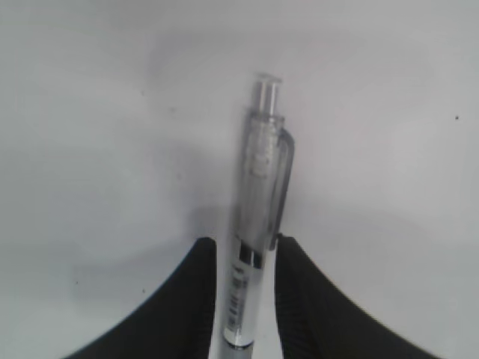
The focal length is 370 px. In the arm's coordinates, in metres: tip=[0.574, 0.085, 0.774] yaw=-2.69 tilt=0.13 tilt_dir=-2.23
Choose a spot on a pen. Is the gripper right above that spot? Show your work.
Pen: at (259, 201)
Going straight down, the gripper lands at: (245, 255)
Offset right in the image ~ 0.004 m
Offset up in the image ~ 0.020 m
Image right, in the arm's axes = (cos(yaw), sin(yaw)) = (cos(-2.69), sin(-2.69)) = (-0.900, -0.436)
Image up, in the arm's axes = (-sin(yaw), cos(yaw)) = (0.436, -0.900)
Move = offset right * image right + offset up * image up = 0.004 * (-0.900, -0.436) + 0.020 * (0.436, -0.900) = (0.005, -0.020) m
Goal = tip + move = (0.574, 0.085) + (0.005, -0.020) = (0.579, 0.065) m
Length of the move = sqrt(0.005**2 + (-0.020)**2) = 0.021 m
Lined up (within 0.02 m)? 0.021 >= 0.02, so no
